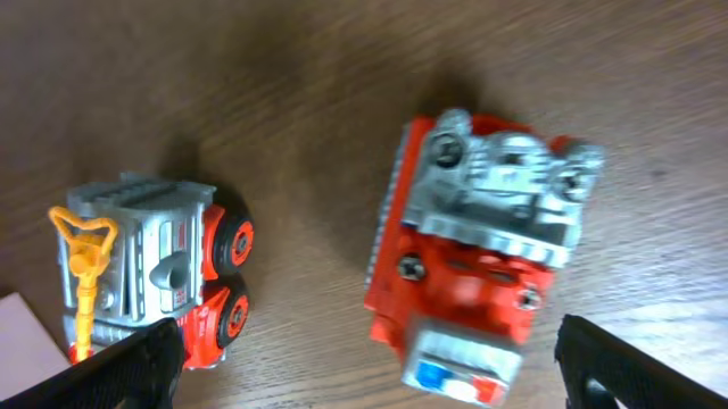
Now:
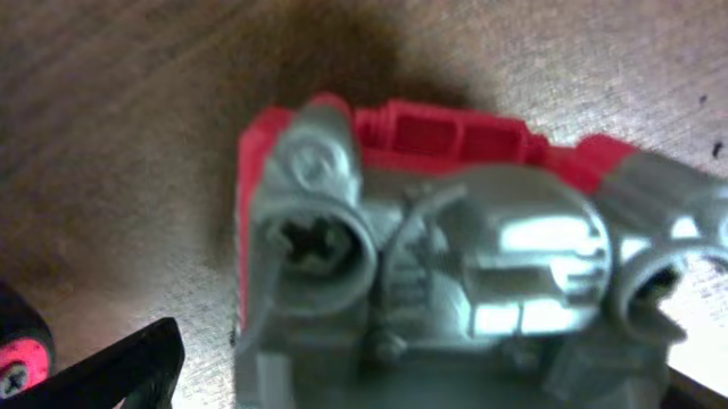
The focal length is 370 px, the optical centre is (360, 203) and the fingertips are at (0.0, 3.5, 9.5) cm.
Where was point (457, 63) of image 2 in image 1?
[510, 107]
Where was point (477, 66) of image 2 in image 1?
[520, 110]
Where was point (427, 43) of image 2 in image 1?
[495, 95]
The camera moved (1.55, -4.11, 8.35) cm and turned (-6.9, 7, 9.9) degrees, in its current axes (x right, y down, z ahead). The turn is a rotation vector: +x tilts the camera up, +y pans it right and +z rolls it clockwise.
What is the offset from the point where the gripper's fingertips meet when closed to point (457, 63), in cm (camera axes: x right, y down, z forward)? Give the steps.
In image 1: (510, 107)
Lens distortion: small
Without the rotation = (510, 107) rotated by (6.9, -7, -9.9) degrees = (443, 42)
Shift in y = 42 - 63 = -21 px
Pixels from centre = 42 - 203 = -161 px
Depth = (focal length · move down - pixels from centre · move ahead) / shift = (370 · (-4.11) - (-161) · 8.35) / (-21) = (-1520.7 - (-1344.35)) / (-21) = -176.35 / (-21) = 8.4 cm
Right of the camera = (x - centre x) · depth / focal length = (457 - 360) · 8.4 / 370 = 2.2 cm
Down from the camera = (y - centre y) · depth / focal length = (63 - 203) · 8.4 / 370 = -3.2 cm
Offset = (right, down, depth) - fingertips = (2.2, -3.2, 8.4) - (0.0, 3.5, 9.5) = (2.2, -6.7, -1.1) cm
Between the fingers? no
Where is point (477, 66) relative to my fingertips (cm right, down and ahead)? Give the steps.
In image 1: (520, 110)
Lens distortion: small
Without the rotation = (520, 110) rotated by (6.9, -7, -9.9) degrees = (453, 43)
Shift in x = 453 - 477 = -24 px
Pixels from centre = 453 - 360 = 93 px
Depth = (focal length · move right - pixels from centre · move ahead) / shift = (370 · 1.55 - 93 · 8.35) / (-24) = (573.5 - 776.55) / (-24) = -203.05 / (-24) = 8.5 cm
Right of the camera = (x - centre x) · depth / focal length = (477 - 360) · 8.5 / 370 = 2.7 cm
Down from the camera = (y - centre y) · depth / focal length = (66 - 203) · 8.5 / 370 = -3.1 cm
Offset = (right, down, depth) - fingertips = (2.7, -3.1, 8.5) - (0.0, 3.5, 9.5) = (2.7, -6.6, -1.0) cm
Between the fingers? no
